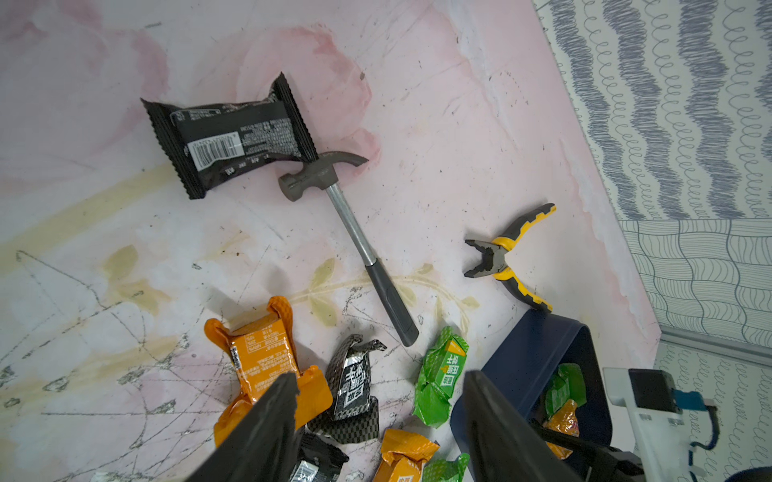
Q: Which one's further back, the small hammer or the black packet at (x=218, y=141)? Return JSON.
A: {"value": "small hammer"}
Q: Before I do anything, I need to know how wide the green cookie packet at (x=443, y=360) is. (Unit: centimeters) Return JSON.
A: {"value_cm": 3.6}
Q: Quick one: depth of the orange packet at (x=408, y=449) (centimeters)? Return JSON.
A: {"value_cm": 22.9}
